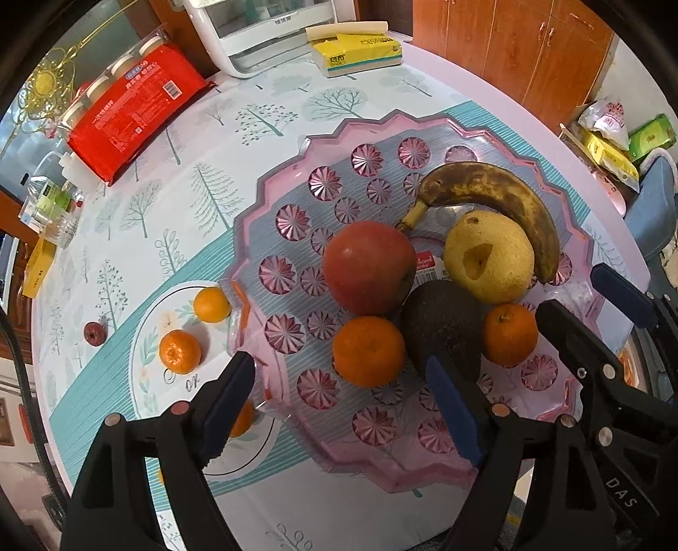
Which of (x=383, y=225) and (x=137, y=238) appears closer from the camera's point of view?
(x=383, y=225)

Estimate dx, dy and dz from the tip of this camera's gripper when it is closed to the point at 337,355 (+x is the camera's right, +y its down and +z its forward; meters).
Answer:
(0.000, 0.007, 0.024)

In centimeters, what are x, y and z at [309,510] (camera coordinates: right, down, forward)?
(-2.4, 19.3, 16.3)

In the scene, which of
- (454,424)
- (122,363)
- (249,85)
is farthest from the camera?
(249,85)

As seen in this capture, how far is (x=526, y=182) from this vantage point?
16.2 cm

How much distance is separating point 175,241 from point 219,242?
0.069 m

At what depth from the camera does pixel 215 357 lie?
0.703 ft

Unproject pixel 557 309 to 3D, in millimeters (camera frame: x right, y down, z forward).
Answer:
(95, 9, 82)

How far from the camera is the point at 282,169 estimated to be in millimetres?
178

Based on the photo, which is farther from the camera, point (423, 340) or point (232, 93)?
point (232, 93)

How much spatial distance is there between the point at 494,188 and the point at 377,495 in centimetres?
25.8

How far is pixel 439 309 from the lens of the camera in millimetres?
148

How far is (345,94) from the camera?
0.972 ft

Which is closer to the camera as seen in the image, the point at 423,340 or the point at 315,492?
the point at 423,340

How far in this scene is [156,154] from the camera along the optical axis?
0.333 meters

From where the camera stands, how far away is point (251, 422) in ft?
0.590

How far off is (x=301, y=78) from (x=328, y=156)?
285mm

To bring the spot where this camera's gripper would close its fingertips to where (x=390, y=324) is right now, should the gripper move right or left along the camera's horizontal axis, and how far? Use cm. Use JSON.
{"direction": "right", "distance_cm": 3.2}

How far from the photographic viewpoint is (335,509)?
0.528 feet

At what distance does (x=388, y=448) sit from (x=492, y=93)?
48.4 cm

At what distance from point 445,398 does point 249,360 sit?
8.3 centimetres

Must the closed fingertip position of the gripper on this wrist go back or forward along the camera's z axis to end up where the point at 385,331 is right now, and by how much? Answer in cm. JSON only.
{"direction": "forward", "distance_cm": 2.0}

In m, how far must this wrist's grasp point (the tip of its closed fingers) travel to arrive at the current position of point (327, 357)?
0.043

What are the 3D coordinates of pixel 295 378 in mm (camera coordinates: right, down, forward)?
(-25, 56, 151)

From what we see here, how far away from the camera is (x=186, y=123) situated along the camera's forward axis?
345 mm

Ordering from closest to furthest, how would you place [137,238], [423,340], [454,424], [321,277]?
[454,424] → [423,340] → [321,277] → [137,238]

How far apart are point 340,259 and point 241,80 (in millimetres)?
473
